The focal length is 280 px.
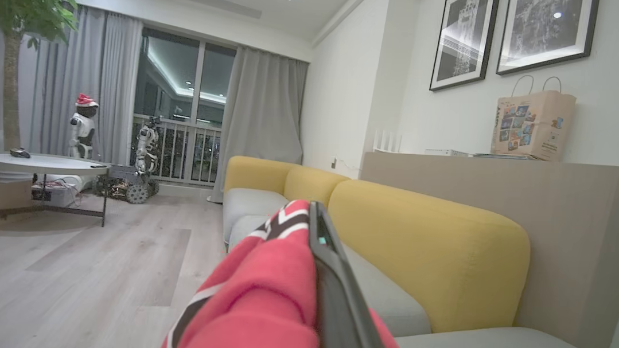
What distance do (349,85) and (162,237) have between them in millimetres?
2035

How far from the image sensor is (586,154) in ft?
3.613

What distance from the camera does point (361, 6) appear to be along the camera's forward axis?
2632 millimetres

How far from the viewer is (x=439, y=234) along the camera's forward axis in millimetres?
997

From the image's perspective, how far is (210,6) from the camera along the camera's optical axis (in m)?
3.448

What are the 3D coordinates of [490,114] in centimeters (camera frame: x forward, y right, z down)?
(154.2, 98.3, -32.0)

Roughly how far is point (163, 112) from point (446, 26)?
3.413 meters

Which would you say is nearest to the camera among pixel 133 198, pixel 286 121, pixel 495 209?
pixel 495 209

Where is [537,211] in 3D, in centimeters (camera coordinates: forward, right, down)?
(94.9, 75.8, 12.4)

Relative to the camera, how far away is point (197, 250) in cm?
200.0

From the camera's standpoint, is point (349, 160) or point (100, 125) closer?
point (349, 160)

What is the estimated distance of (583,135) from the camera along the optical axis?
3.699 feet

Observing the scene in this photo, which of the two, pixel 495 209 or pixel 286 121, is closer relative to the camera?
pixel 495 209

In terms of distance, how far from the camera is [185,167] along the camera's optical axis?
3.858 m

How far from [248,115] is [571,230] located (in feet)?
11.117

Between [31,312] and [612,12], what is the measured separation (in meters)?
2.610

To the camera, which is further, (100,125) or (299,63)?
(299,63)

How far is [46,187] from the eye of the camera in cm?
231.4

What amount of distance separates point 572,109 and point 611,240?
2.076 ft

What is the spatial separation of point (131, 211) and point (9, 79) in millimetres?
1441

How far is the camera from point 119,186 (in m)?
2.998

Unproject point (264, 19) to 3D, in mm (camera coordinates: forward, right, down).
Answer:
(3548, -575, -1961)

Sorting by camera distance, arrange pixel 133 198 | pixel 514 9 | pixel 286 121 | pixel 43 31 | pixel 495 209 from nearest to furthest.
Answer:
pixel 495 209 → pixel 514 9 → pixel 43 31 → pixel 133 198 → pixel 286 121
